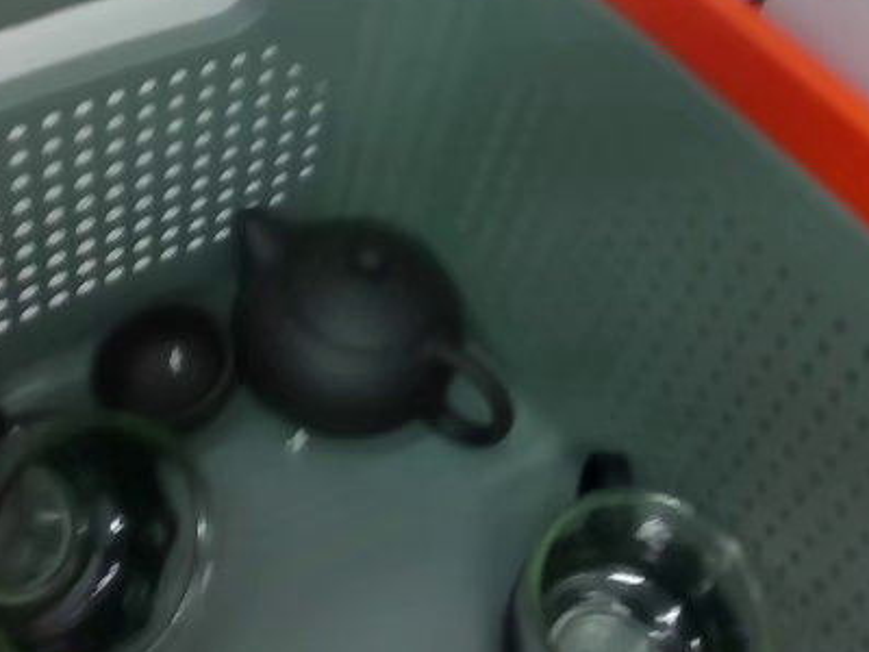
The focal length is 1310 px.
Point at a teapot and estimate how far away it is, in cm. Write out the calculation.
Location: (355, 327)
Endpoints: (232, 320), (466, 332)
Span in the image = sqrt((466 - 232)**2 + (332 - 320)**2) = 234 px
Actual span ~ 8.4 cm
Distance = focal length * actual span / span in the image = 1310 * 8.4 / 234 = 47.0 cm
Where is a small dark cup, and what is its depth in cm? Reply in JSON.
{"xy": [166, 359], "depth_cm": 44.5}
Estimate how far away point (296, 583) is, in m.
0.44
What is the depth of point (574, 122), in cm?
42.5
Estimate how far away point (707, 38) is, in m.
0.38
